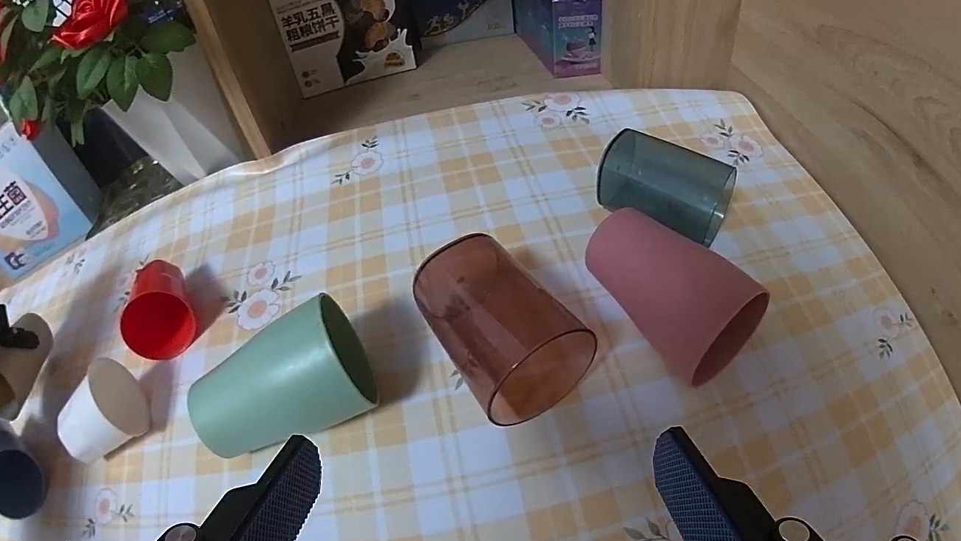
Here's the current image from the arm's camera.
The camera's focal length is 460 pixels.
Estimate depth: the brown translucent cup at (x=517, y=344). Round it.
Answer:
21 cm
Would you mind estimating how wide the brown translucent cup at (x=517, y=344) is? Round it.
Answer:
6 cm
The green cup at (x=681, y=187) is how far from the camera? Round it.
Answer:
28 cm
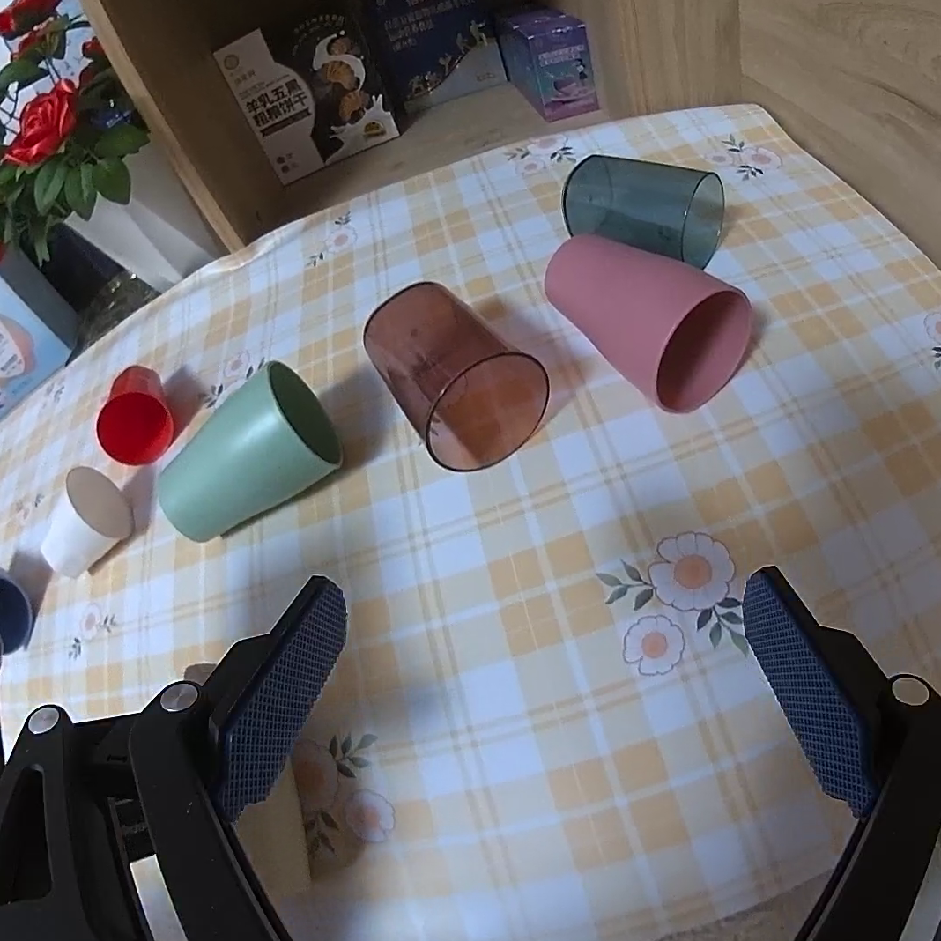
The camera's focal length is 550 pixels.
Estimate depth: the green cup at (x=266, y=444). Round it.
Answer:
25 cm
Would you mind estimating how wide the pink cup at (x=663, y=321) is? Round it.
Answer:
6 cm
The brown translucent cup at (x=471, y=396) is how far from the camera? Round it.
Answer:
26 cm
